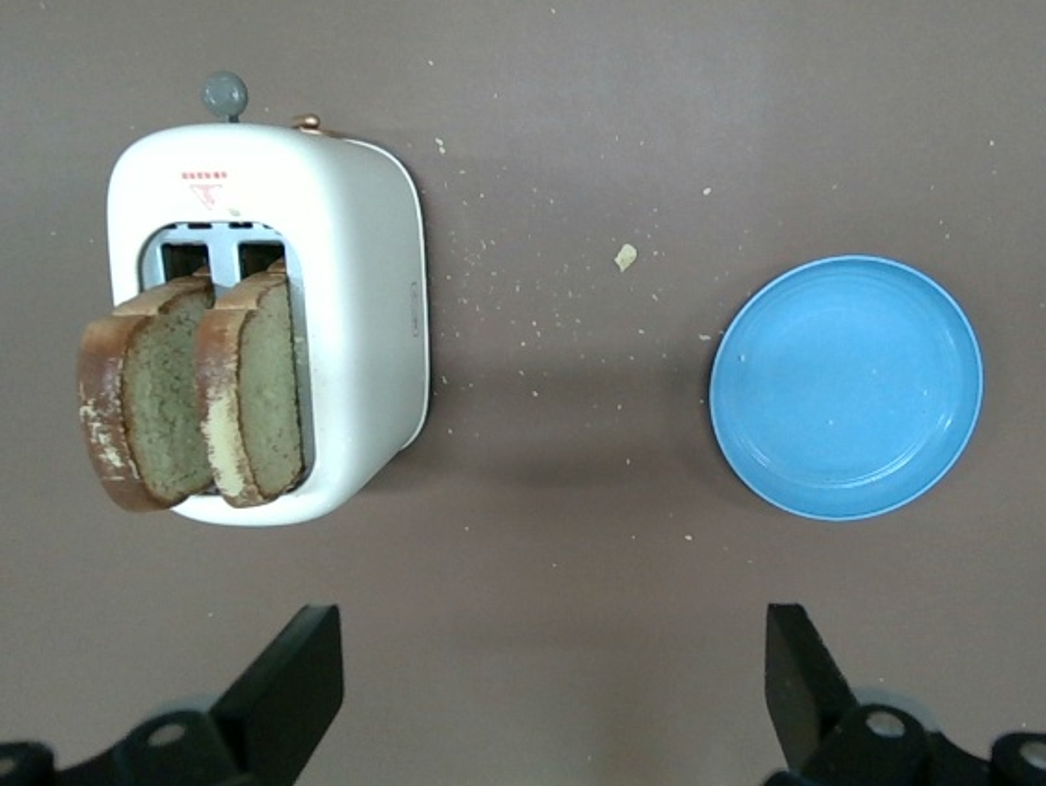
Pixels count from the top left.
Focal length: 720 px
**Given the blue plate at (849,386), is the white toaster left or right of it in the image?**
left

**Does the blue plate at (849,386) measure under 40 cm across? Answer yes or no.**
yes

